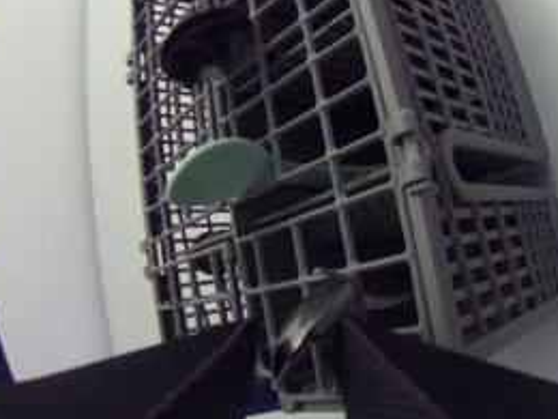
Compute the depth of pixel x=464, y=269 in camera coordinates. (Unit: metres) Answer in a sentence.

Seen from the camera, pixel x=464, y=269 lies at a depth of 0.114 metres.

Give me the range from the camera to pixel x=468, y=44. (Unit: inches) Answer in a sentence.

The range from the camera to pixel x=468, y=44 is 6.5 inches.

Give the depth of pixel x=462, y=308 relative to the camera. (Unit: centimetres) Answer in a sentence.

Along the camera's viewing axis, pixel x=462, y=308 is 11.3 centimetres out.

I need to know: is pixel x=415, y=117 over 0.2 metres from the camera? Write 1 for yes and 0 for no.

0

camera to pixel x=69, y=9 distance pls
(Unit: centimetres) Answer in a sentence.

From the lens, pixel x=69, y=9 is about 73.2 centimetres away.

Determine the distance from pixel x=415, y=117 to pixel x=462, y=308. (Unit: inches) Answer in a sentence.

In the real scene, pixel x=415, y=117 and pixel x=462, y=308 are separated by 1.9 inches, point to point.

